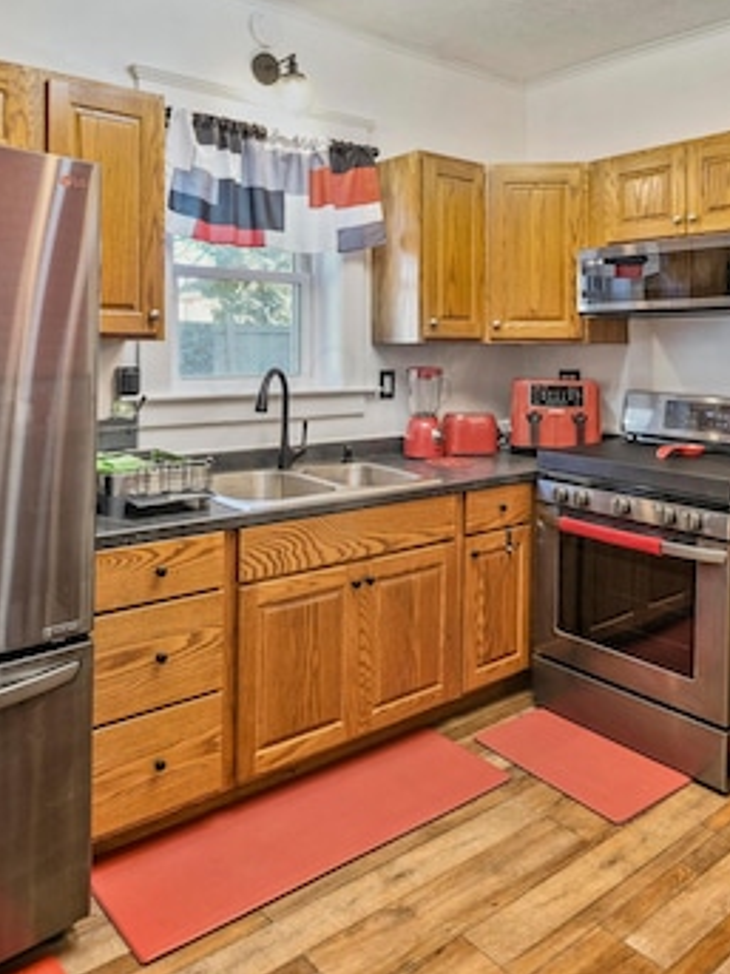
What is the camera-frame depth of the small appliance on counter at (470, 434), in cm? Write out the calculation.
Edges: (443, 434), (499, 434)
True span across the view ≈ 23.9 cm
Apparent span = 499 - 443 = 56 px
Focal length ≈ 790 px
Depth = focal length · true span / apparent span = 790 · 23.9 / 56 = 337.2 cm
